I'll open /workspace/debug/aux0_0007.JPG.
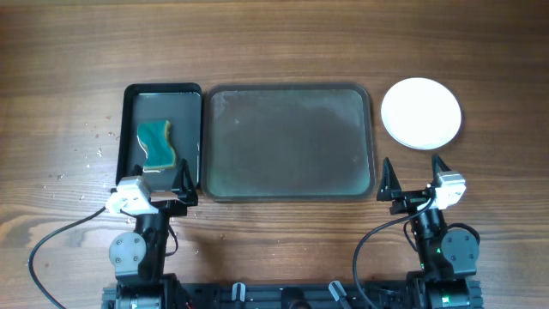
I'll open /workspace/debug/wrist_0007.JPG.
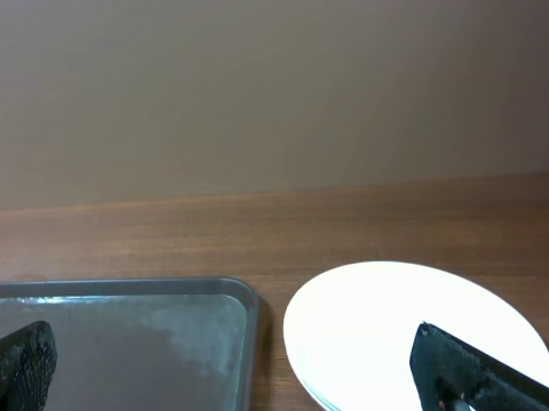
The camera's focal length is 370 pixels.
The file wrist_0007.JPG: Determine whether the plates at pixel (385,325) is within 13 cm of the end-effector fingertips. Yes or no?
No
